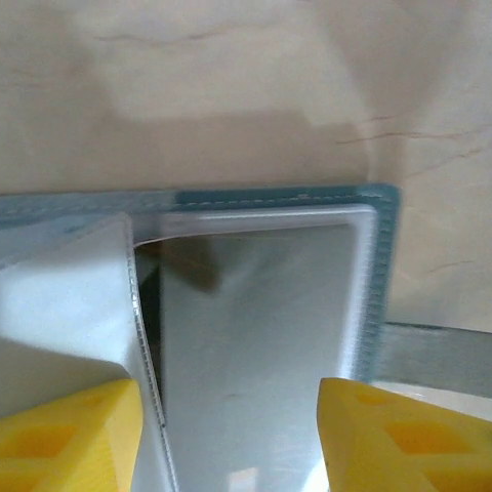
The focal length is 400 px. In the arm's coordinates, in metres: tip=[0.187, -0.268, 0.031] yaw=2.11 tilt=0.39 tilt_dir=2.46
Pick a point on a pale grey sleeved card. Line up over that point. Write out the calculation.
Pale grey sleeved card: at (256, 338)
Where the gripper would land: (214, 375)
Error right in the image ≈ 0.011 m
Error up in the image ≈ 0.009 m
Image right, in the arm's axes = (cos(yaw), sin(yaw)) = (cos(2.11), sin(2.11)) = (-0.513, 0.858)
Image up, in the arm's axes = (-sin(yaw), cos(yaw)) = (-0.858, -0.513)
Move = error right · image right + error up · image up = 0.011 · (-0.513, 0.858) + 0.009 · (-0.858, -0.513) = (-0.013, 0.005) m
New position = tip + move = (0.187, -0.268) + (-0.013, 0.005) = (0.174, -0.263) m
Distance to move = √((-0.013)² + 0.005²) = 0.014 m
Lined up to begin with (within 0.02 m)? 0.014 < 0.02, so yes
